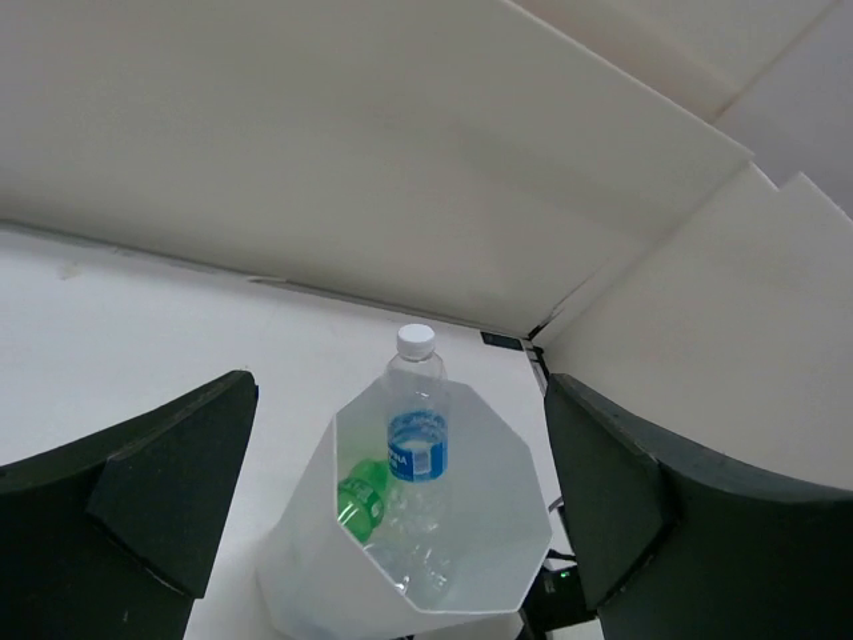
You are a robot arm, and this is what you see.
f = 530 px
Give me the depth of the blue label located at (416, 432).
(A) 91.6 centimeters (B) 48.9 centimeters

B

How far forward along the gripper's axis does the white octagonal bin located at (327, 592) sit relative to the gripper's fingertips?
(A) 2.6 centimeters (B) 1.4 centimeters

B

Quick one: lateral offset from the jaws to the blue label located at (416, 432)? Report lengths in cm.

Right: 0.4 centimeters

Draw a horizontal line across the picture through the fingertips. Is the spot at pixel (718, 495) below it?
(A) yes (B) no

A

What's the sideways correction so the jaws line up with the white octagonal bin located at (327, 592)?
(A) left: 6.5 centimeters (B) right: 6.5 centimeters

A

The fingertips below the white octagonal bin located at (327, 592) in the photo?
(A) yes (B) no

B

